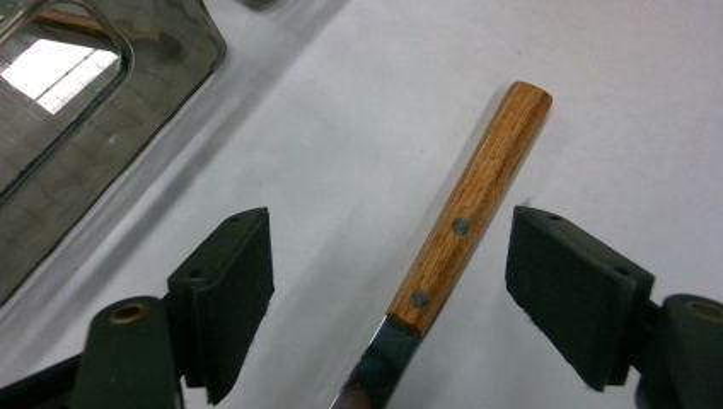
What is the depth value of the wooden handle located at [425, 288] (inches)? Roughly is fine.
Estimated at 5 in.

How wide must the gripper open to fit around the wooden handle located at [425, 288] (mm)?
Probably around 15 mm.

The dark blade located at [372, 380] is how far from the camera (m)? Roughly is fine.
About 0.11 m from the camera.

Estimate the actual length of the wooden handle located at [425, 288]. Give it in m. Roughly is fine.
Somewhere around 0.10 m.

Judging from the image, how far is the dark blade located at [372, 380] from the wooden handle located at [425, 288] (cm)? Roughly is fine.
Best guess: 3 cm.

